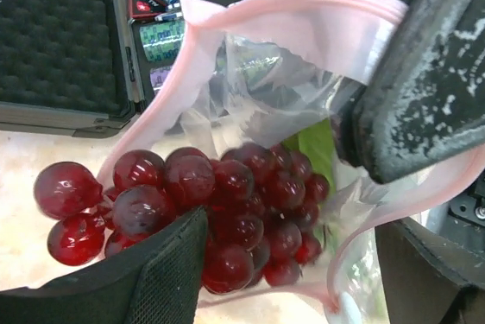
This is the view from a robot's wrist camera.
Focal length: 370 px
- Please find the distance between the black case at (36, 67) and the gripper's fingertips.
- 32.3 cm.
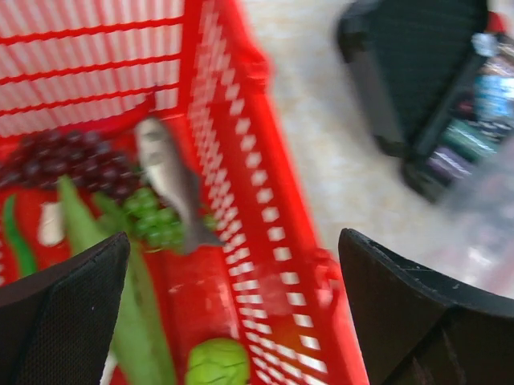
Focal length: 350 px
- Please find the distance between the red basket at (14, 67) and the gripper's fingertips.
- 33.4 cm.
